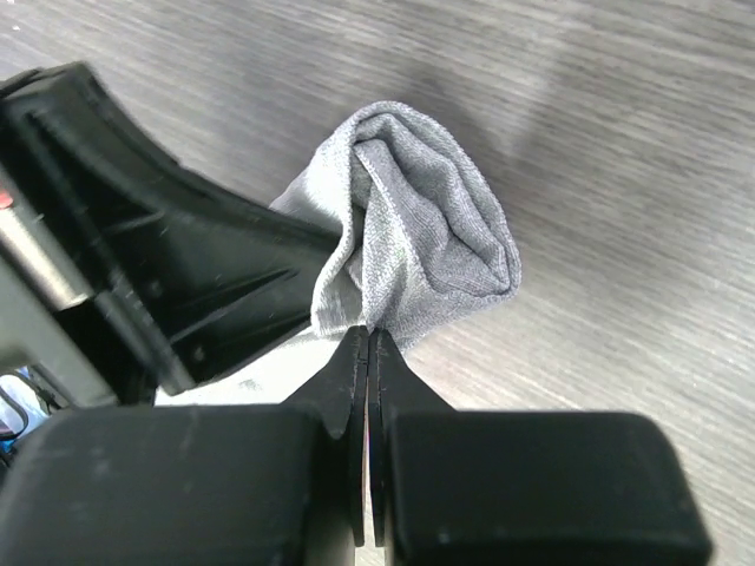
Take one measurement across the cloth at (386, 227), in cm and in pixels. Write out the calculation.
Actual size ≈ 7.2 cm
Edge pixels: (338, 129), (435, 327)
Size in pixels = sqrt((435 - 338)^2 + (327 - 129)^2) = 220 px
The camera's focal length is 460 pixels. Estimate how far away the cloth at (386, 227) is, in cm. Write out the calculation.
Distance = focal length * actual size / size in pixels = 460 * 7.2 / 220 = 15.1 cm
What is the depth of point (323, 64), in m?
0.17
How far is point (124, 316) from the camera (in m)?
0.13
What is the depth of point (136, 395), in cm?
13.9
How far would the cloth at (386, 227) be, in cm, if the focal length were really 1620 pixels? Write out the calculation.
Distance = focal length * actual size / size in pixels = 1620 * 7.2 / 220 = 53.0 cm
